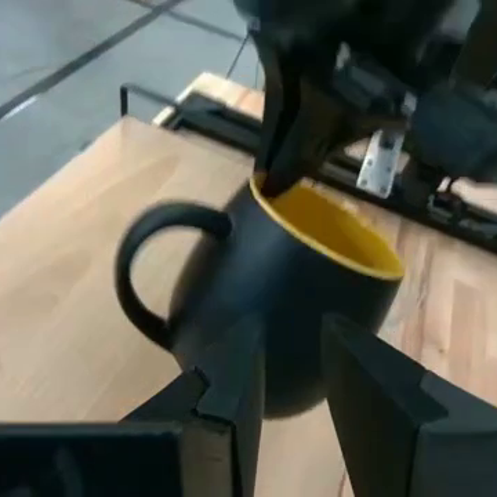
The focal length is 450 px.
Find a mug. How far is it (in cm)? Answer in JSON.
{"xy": [287, 264], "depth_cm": 18.3}
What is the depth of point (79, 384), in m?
0.265
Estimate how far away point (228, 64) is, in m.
2.396
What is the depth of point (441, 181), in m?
0.636
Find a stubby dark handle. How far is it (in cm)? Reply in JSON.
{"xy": [171, 214], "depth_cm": 19.3}
